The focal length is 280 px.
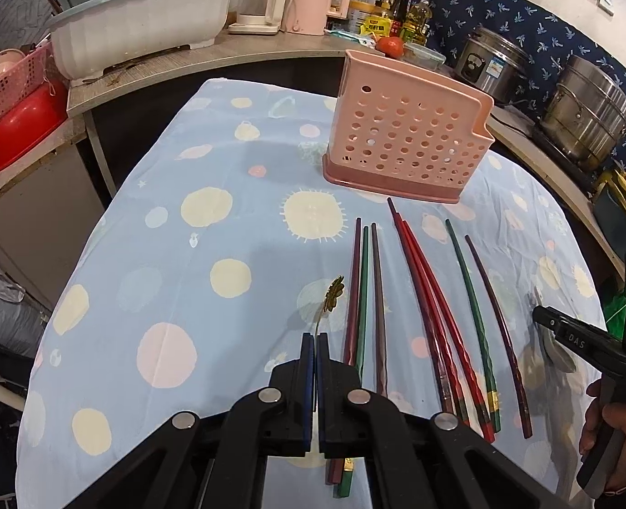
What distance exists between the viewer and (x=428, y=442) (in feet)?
0.20

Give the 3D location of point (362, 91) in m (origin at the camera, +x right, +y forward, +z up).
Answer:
(0.046, 0.229, 0.155)

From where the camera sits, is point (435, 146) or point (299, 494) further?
point (435, 146)

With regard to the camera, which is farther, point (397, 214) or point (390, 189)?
point (390, 189)

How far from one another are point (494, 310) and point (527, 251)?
13.9 centimetres

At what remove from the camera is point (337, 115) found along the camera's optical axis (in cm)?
27.4

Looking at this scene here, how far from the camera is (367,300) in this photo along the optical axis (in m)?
0.23

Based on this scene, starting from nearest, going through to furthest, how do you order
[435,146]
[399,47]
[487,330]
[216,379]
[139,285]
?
[216,379]
[139,285]
[487,330]
[435,146]
[399,47]

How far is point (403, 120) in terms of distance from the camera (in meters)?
0.25

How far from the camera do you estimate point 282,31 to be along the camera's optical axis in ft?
2.17

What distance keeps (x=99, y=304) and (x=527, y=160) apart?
0.82 metres

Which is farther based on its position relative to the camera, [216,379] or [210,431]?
[216,379]

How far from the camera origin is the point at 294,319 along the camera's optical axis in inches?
8.26

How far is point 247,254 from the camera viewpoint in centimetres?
23.7

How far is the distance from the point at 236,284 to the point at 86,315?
0.14 metres

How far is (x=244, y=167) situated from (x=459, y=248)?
25.9 centimetres

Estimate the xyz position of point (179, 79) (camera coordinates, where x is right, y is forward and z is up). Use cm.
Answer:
(-25.0, 40.8, 33.2)

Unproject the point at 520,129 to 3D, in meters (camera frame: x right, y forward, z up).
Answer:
(0.672, 0.655, 0.418)

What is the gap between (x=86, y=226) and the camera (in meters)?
0.49

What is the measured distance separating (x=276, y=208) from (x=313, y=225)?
0.131 feet

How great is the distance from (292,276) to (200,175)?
0.16m

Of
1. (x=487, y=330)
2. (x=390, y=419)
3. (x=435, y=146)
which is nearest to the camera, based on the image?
(x=390, y=419)

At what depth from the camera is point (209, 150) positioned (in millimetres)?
312
